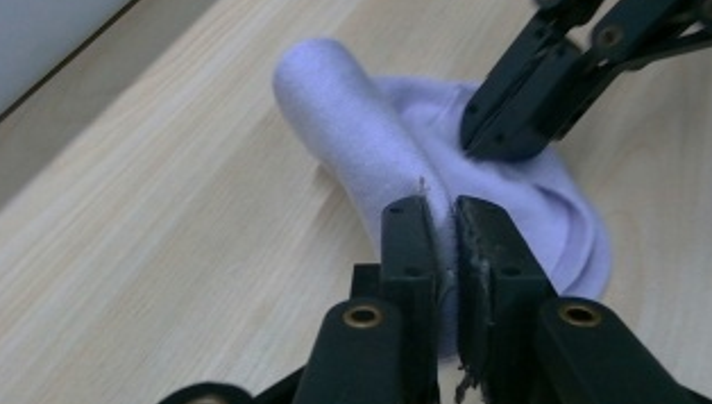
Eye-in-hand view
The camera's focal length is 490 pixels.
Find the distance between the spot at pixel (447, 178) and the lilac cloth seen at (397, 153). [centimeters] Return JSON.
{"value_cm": 4.0}

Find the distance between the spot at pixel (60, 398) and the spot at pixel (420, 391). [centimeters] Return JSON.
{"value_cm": 12.0}

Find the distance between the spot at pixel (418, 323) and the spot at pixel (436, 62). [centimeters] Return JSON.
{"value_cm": 14.4}

